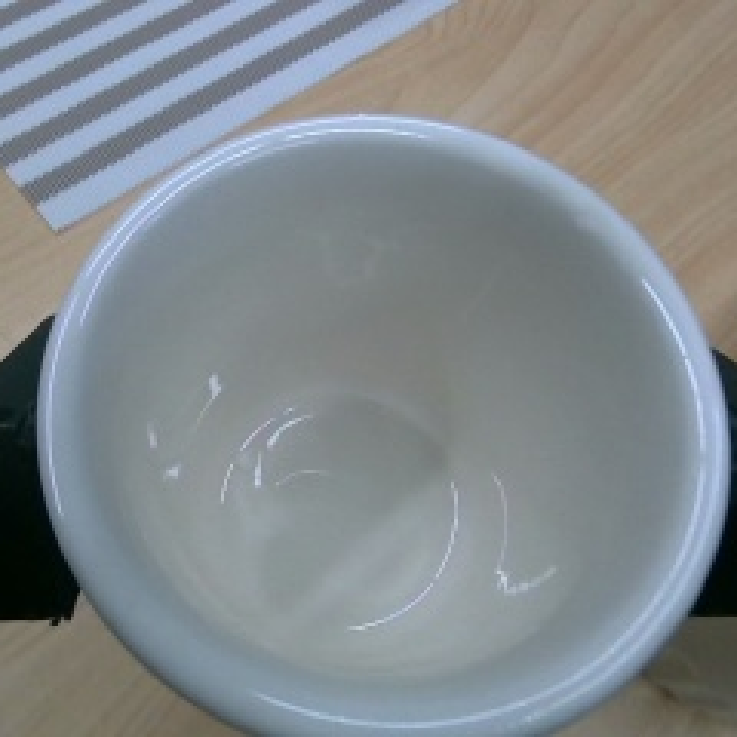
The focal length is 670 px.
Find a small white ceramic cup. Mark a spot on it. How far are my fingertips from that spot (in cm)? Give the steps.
Where the fingertips would meet: pixel (336, 340), depth ~ 10.8 cm
Small white ceramic cup: pixel (385, 416), depth ~ 11.0 cm
Forward = object depth - fingertip depth = 11.0 - 10.8 = 0.2 cm
Right of the fingertips ~ 0.8 cm
Down from the fingertips ~ 1.2 cm
Straight-line distance = sqrt(forward**2 + right**2 + down**2) = sqrt(0.2**2 + 0.8**2 + 1.2**2) = 1.5 cm
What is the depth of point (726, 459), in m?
0.074
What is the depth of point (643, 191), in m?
0.243
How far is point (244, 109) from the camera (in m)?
0.256
